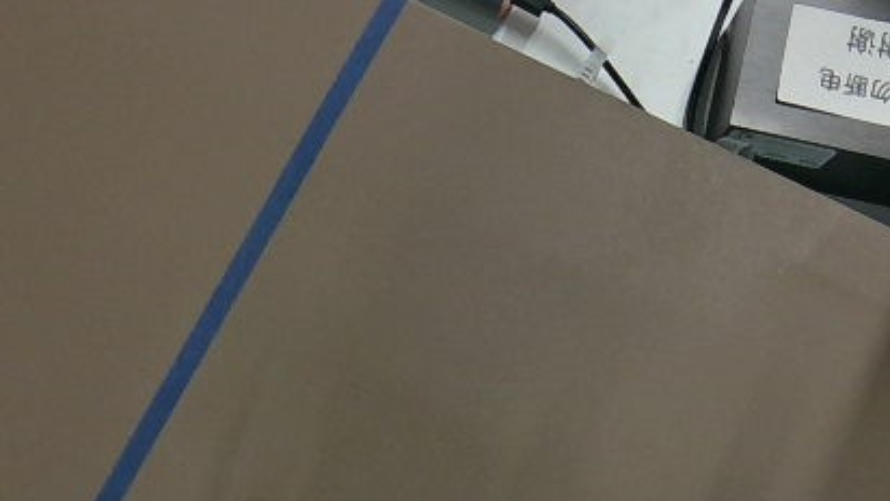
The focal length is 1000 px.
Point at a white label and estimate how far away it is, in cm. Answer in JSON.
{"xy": [875, 72], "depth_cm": 46.7}
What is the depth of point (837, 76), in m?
0.47
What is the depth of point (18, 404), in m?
0.41
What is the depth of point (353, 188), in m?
0.42
